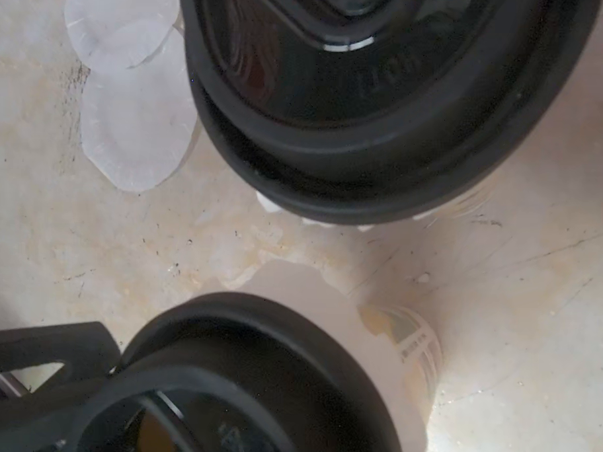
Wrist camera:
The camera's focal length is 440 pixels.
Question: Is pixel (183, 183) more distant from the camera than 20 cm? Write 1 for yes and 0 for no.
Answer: 1

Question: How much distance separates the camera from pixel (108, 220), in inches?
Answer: 14.0

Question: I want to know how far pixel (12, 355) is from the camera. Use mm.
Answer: 131

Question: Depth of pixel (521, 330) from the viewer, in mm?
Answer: 233

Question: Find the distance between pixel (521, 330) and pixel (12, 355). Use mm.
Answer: 229

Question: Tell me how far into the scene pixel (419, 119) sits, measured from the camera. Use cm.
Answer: 8.0

